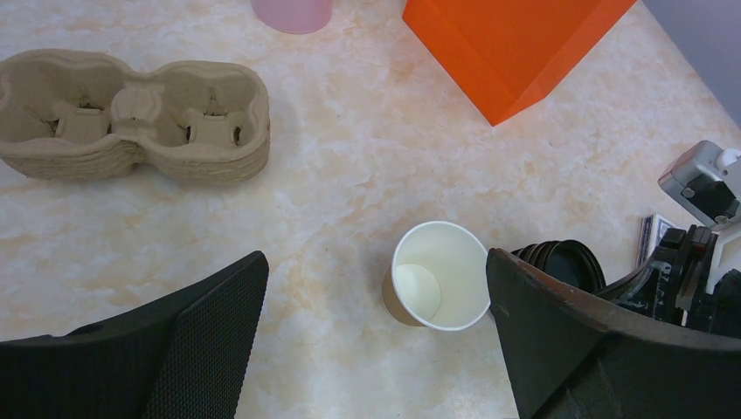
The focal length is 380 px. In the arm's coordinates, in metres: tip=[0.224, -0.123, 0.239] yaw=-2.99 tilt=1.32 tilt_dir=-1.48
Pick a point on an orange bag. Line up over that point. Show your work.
Orange bag: at (508, 45)
Spot straight below the gripper: (324, 333)
Offset right in the image ≈ 0.177 m
Offset up in the image ≈ 0.300 m
Image right, in the arm's axes = (cos(yaw), sin(yaw)) = (cos(-2.99), sin(-2.99)) = (-0.989, -0.151)
Image up, in the arm's axes = (-sin(yaw), cos(yaw)) = (0.151, -0.989)
Move = offset right × image right + offset up × image up = 0.177 × (-0.989, -0.151) + 0.300 × (0.151, -0.989) = (-0.130, -0.323) m
Target = tip + move = (0.224, -0.123) + (-0.130, -0.323) = (0.094, -0.446) m
Distance to move = √((-0.130)² + (-0.323)²) = 0.348 m
Lined up before the move (within 0.02 m)? 0.348 ≥ 0.02, so no
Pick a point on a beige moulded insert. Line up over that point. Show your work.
Beige moulded insert: at (96, 118)
Spot straight below the gripper: (324, 333)
Offset right in the image ≈ -0.223 m
Offset up in the image ≈ 0.176 m
Image right, in the arm's axes = (cos(yaw), sin(yaw)) = (cos(-2.99), sin(-2.99)) = (-0.989, -0.151)
Image up, in the arm's axes = (-sin(yaw), cos(yaw)) = (0.151, -0.989)
Move = offset right × image right + offset up × image up = -0.223 × (-0.989, -0.151) + 0.176 × (0.151, -0.989) = (0.247, -0.140) m
Target = tip + move = (0.224, -0.123) + (0.247, -0.140) = (0.471, -0.263) m
Distance to move = √(0.247² + (-0.140)²) = 0.284 m
Lined up before the move (within 0.02 m)? 0.284 ≥ 0.02, so no
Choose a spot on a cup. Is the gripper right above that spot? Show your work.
Cup: at (294, 17)
Spot straight below the gripper: (324, 333)
Offset right in the image ≈ -0.062 m
Offset up in the image ≈ 0.368 m
Image right, in the arm's axes = (cos(yaw), sin(yaw)) = (cos(-2.99), sin(-2.99)) = (-0.989, -0.151)
Image up, in the arm's axes = (-sin(yaw), cos(yaw)) = (0.151, -0.989)
Move = offset right × image right + offset up × image up = -0.062 × (-0.989, -0.151) + 0.368 × (0.151, -0.989) = (0.117, -0.355) m
Target = tip + move = (0.224, -0.123) + (0.117, -0.355) = (0.341, -0.478) m
Distance to move = √(0.117² + (-0.355)²) = 0.374 m
Lined up (within 0.02 m)? 0.374 ≥ 0.02, so no
